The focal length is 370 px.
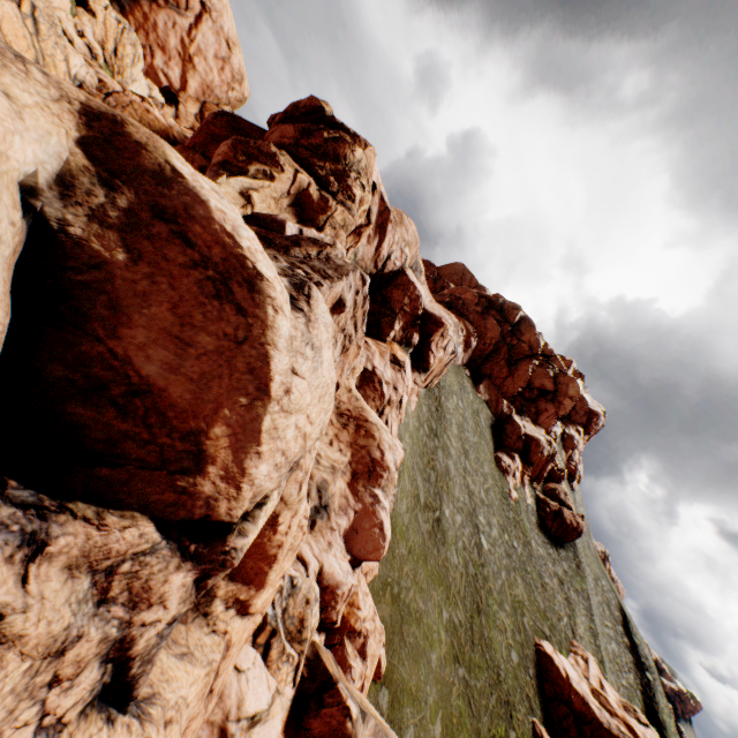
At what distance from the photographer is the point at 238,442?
402cm

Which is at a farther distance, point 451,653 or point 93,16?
point 93,16

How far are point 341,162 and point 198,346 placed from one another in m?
14.5

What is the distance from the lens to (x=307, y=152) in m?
14.9

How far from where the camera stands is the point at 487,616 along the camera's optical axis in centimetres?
2934

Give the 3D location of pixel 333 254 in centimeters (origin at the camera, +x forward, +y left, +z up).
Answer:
(1170, 111, 364)

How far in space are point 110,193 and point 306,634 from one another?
12622mm

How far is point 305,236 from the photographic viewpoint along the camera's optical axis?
1181 cm

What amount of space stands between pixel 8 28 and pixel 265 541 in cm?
3007

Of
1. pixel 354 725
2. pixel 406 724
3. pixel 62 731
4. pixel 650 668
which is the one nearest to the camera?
pixel 62 731

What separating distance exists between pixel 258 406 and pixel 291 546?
473 cm

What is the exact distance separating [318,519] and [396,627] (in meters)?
10.8

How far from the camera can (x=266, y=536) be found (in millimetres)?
6270

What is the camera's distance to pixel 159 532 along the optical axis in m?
3.60

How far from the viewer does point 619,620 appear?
60.7 meters

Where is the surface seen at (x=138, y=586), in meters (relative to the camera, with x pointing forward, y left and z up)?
(3.36, 2.10, -1.98)

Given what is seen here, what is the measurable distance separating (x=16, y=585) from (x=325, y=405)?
11.8 feet

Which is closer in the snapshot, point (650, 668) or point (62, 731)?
point (62, 731)

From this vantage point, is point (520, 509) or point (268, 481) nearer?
point (268, 481)

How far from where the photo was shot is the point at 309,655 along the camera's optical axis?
39.0ft

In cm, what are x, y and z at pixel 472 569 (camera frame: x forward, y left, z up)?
(3039, -850, -1648)

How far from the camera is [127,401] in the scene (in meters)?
3.66

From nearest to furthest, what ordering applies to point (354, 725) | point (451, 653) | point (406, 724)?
point (354, 725) → point (406, 724) → point (451, 653)
